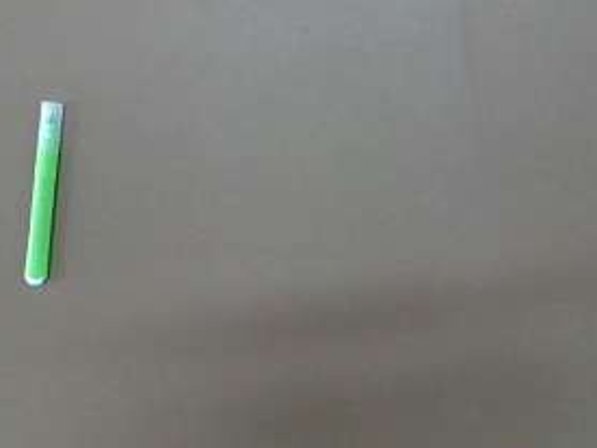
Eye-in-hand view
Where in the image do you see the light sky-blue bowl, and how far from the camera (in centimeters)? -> I'd need a view that shows the light sky-blue bowl, and this one doesn't.
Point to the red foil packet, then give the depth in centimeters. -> This image doesn't seem to have a red foil packet in it.
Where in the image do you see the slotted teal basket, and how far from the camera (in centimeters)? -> I can't spot any slotted teal basket.
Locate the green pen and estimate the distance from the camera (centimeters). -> (46, 195), 59.9 centimetres
